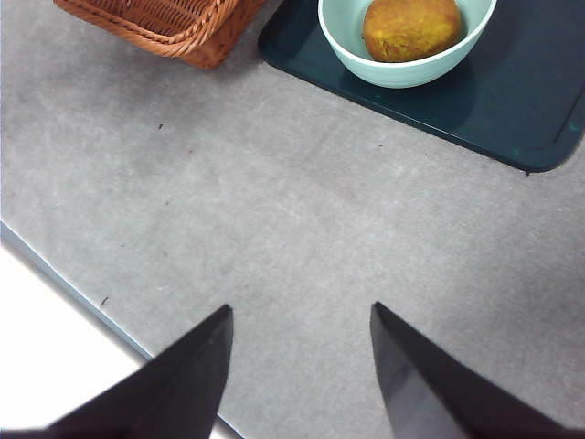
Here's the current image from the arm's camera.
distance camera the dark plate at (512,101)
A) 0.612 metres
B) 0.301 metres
B
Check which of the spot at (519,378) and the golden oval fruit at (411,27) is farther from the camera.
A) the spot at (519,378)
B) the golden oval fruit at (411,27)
B
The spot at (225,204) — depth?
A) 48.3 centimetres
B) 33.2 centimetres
B
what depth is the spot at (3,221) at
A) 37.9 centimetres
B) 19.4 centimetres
A
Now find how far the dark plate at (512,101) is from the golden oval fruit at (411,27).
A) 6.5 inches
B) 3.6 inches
B
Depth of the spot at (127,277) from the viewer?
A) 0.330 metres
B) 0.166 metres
A
